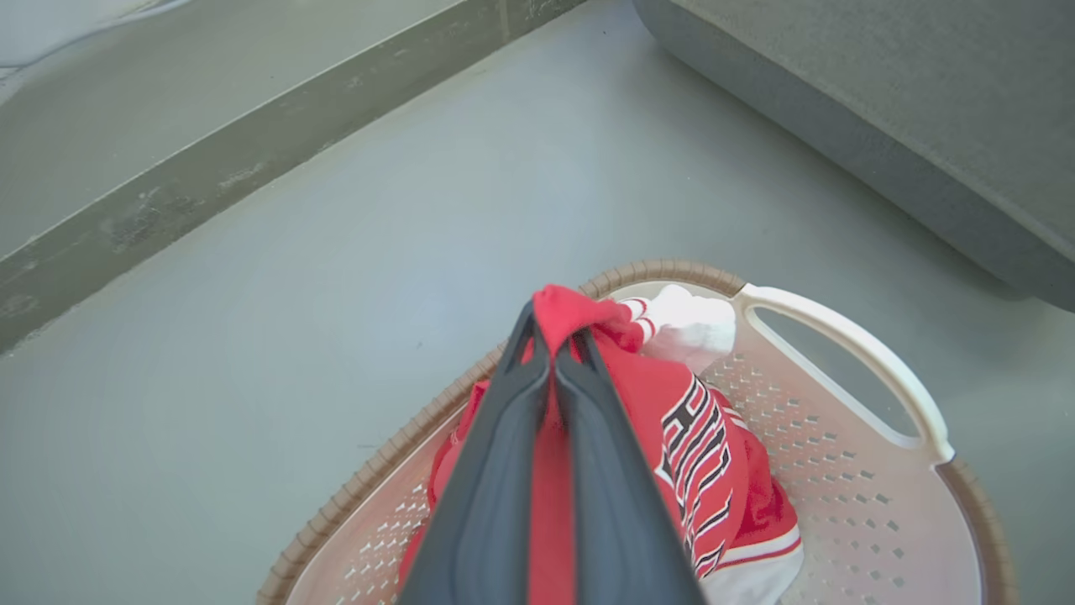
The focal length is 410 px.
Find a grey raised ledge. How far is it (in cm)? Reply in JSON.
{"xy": [211, 160], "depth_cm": 36.8}
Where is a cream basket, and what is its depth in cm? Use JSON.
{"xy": [868, 344], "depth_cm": 17.0}
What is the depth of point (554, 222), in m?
0.393
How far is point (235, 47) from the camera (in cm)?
40.7
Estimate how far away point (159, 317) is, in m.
0.355
